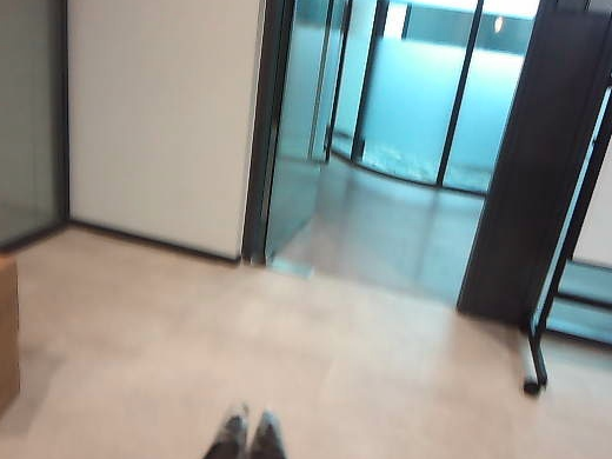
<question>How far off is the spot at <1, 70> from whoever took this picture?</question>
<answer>2.17 metres</answer>
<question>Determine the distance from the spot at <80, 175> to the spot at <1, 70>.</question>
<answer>0.65 metres</answer>
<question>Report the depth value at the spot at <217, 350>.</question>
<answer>1.92 metres</answer>
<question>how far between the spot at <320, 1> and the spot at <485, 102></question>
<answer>1.39 metres</answer>
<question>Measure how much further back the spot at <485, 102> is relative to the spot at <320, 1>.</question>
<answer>0.82 metres</answer>
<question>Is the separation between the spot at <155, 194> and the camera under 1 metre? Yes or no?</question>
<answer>No</answer>
